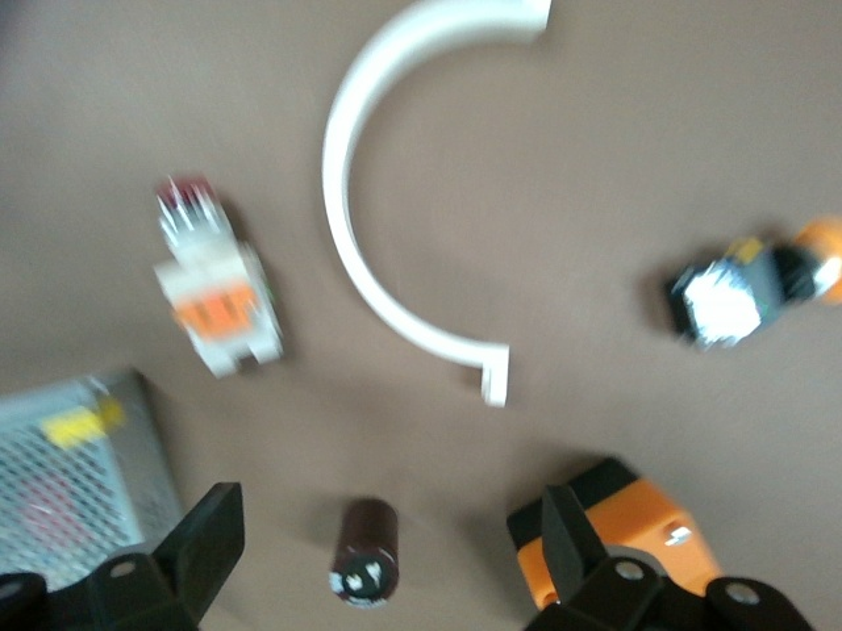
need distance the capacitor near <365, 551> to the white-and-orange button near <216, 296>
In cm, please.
roughly 12.7 centimeters
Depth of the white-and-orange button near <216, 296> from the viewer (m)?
roughly 0.218 meters
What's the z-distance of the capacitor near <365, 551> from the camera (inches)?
roughly 8.6 inches
